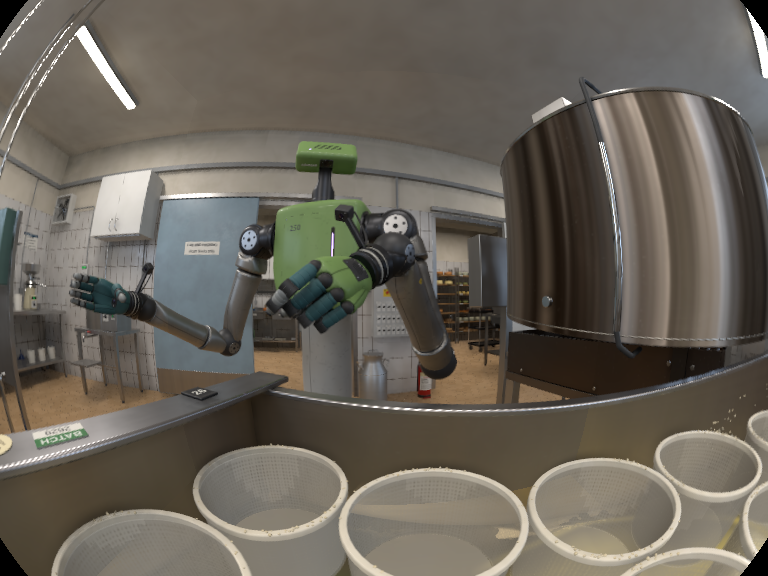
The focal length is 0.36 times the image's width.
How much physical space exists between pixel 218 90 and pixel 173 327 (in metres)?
2.649

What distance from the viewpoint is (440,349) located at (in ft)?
1.816

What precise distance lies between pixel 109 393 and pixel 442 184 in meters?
4.726

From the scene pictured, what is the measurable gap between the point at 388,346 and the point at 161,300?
259.7 cm

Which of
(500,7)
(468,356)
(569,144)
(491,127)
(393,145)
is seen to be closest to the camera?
(569,144)

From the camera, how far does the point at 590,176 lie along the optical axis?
1.654 ft

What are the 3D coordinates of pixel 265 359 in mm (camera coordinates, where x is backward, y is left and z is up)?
(-4593, 2154, -1300)

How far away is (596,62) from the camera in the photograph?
131.1cm

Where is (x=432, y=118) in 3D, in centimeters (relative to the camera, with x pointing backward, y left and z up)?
(-267.3, -54.6, 190.7)

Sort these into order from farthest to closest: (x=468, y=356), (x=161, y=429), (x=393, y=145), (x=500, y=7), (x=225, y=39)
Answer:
(x=468, y=356) > (x=393, y=145) > (x=225, y=39) > (x=500, y=7) > (x=161, y=429)

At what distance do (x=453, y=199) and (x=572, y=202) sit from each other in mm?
3006

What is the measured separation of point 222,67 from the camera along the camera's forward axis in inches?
63.05

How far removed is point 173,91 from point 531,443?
3478 mm

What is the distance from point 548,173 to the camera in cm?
63.0

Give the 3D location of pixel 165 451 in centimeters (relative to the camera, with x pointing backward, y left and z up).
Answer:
(-25.2, 30.6, -22.9)

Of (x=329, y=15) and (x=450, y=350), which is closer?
(x=450, y=350)

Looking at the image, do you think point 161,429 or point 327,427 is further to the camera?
point 327,427

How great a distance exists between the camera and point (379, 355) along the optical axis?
2697 millimetres

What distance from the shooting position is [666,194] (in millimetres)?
348

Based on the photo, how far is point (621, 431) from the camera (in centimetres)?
29.9

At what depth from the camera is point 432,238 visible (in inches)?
128.28

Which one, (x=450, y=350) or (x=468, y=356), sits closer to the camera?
(x=450, y=350)

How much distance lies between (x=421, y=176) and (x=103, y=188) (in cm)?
393.3
